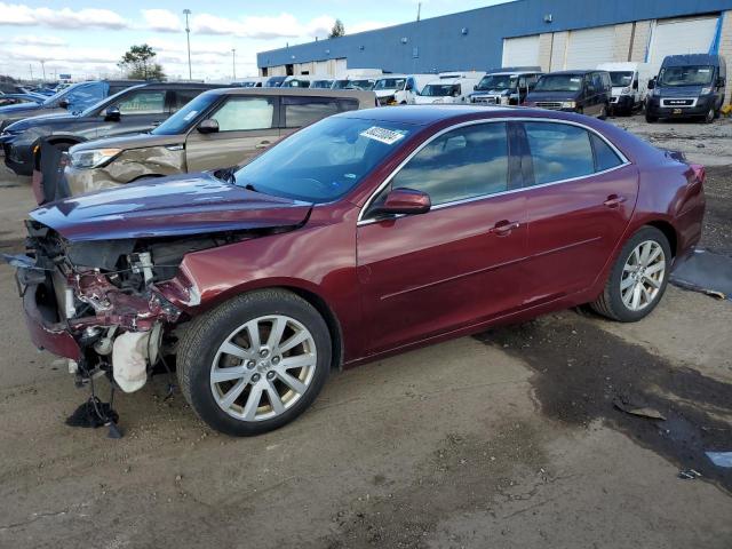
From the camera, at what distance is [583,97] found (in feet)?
66.8

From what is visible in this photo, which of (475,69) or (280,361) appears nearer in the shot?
(280,361)

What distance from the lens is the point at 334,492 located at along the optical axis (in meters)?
2.77

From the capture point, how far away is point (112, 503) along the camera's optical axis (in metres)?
2.68

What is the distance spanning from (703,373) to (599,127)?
1.87 metres

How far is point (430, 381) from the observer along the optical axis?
12.5 feet

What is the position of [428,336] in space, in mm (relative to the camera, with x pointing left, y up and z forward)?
(-376, -376, 3619)

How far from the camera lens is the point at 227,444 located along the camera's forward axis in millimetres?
3139

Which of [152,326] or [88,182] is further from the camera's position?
[88,182]

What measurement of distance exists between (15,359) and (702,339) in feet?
16.0

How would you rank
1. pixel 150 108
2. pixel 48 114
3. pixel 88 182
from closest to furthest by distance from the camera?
1. pixel 88 182
2. pixel 150 108
3. pixel 48 114

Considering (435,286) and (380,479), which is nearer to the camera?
(380,479)

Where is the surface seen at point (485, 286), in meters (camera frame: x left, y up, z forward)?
(-0.74, -0.07, 3.73)

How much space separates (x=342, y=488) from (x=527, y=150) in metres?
2.45

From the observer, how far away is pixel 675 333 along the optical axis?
456cm

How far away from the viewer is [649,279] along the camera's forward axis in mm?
4688

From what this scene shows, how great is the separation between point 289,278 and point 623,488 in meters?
1.89

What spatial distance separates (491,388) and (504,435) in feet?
1.72

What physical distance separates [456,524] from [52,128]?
33.2 feet

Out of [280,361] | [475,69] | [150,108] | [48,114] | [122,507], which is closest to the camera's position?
[122,507]

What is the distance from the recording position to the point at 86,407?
131 inches

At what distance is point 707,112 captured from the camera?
71.8 feet

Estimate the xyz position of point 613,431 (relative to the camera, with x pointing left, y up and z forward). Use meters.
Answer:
(-1.35, -0.86, 3.28)
